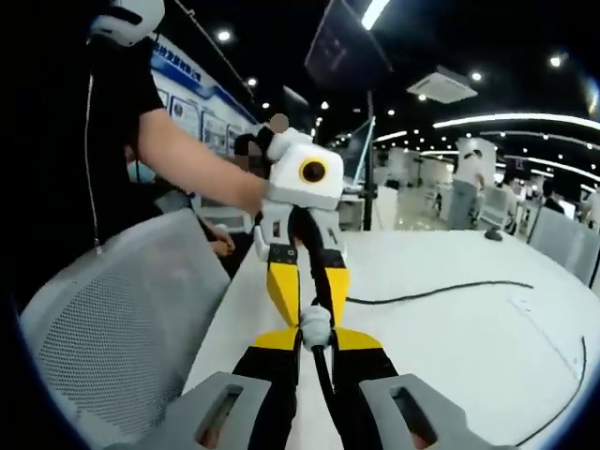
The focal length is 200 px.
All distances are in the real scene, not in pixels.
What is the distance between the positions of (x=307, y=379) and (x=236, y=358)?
0.09 metres

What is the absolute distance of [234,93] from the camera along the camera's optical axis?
2.78 metres

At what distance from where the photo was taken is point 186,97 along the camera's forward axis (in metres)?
1.68

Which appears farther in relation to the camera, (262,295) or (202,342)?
(262,295)

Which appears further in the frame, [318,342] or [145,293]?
[145,293]

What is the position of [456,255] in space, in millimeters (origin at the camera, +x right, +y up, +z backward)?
(438, -67, -462)

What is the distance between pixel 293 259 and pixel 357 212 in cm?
209.3

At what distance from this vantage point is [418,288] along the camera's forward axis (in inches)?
13.16

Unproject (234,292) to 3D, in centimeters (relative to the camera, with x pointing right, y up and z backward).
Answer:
(-12.9, -10.8, -32.8)

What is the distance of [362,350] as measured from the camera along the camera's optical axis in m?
0.08

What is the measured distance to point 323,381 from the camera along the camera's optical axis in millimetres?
88

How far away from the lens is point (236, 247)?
3.372ft

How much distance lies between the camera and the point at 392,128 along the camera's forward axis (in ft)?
15.24

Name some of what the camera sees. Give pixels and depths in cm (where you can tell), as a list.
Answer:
- gland (317, 325): 11.1 cm
- short black cable (324, 369)
- mesh chair (113, 310)

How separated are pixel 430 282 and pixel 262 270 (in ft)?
1.18

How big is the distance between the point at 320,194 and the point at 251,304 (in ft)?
0.70

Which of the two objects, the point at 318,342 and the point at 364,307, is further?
the point at 364,307

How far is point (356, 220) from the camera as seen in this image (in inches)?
86.34
